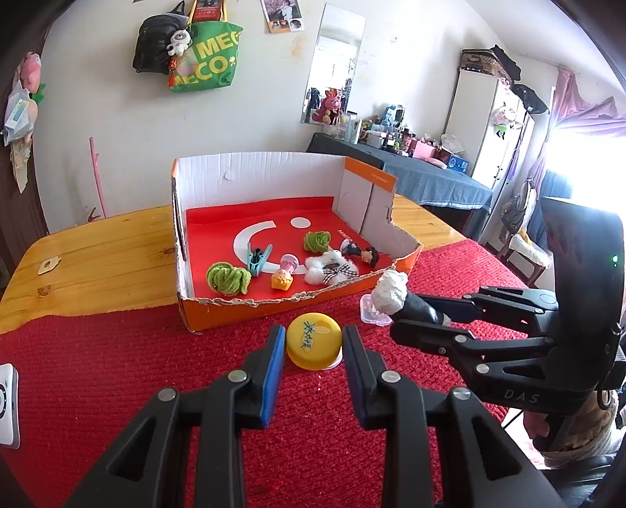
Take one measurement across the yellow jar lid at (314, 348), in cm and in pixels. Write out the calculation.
Actual size ≈ 3.1 cm
Edges: (314, 312), (314, 371)
Size in the image = 371 - 312 = 59 px
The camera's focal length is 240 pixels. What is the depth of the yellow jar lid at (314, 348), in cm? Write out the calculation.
Depth = focal length * actual size / size in the image = 240 * 3.1 / 59 = 12.6 cm
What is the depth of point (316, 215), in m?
0.41
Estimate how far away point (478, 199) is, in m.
1.31
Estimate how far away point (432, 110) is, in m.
1.45
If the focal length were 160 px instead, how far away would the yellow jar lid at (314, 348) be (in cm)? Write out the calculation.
Depth = focal length * actual size / size in the image = 160 * 3.1 / 59 = 8.4 cm
